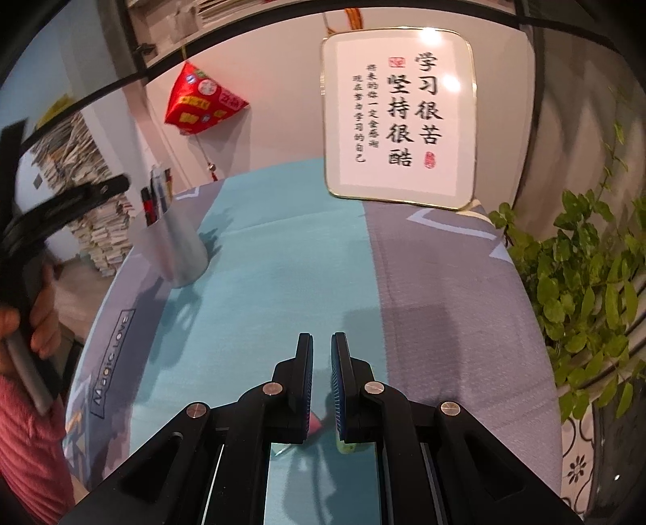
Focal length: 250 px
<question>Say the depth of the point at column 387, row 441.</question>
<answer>roughly 0.055 metres</answer>
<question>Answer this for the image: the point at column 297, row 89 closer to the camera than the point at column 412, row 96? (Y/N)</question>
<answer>N</answer>
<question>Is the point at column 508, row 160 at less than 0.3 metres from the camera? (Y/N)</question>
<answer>N</answer>
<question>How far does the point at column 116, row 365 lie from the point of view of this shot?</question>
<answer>roughly 0.219 metres</answer>
